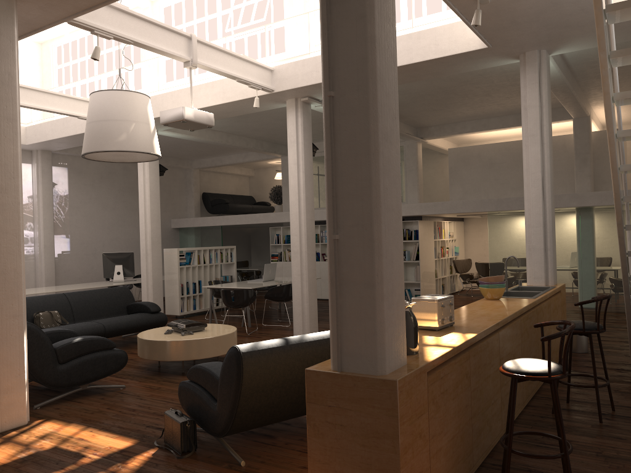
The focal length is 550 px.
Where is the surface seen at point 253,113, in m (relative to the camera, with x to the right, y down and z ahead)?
(-1.60, -3.17, 14.11)

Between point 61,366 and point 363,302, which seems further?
point 61,366

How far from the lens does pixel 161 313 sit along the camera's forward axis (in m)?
11.5

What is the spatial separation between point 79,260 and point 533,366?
16630 millimetres

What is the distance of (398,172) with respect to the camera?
3.76 meters

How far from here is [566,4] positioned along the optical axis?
23.3ft

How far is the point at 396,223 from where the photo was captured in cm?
370

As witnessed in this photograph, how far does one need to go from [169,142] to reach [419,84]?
30.3 feet

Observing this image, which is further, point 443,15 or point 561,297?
point 443,15

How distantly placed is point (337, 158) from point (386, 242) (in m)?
0.64

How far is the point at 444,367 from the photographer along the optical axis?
4.08 m

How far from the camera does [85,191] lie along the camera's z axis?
59.6ft

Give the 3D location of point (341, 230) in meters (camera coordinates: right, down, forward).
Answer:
(0.17, -0.04, 3.62)

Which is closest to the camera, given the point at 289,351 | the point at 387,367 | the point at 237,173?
the point at 387,367

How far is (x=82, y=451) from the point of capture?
5474mm

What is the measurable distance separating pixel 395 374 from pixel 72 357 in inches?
209

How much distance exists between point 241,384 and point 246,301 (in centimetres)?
733

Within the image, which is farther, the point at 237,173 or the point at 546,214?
the point at 237,173

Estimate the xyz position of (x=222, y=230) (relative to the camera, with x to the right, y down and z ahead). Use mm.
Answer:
(-4039, -255, 23799)

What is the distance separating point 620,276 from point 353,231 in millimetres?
12308

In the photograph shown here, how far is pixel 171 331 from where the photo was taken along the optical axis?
29.3 ft

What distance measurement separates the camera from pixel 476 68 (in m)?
9.72

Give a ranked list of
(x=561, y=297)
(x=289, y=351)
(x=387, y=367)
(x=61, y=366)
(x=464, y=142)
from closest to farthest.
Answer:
(x=387, y=367) → (x=289, y=351) → (x=61, y=366) → (x=561, y=297) → (x=464, y=142)
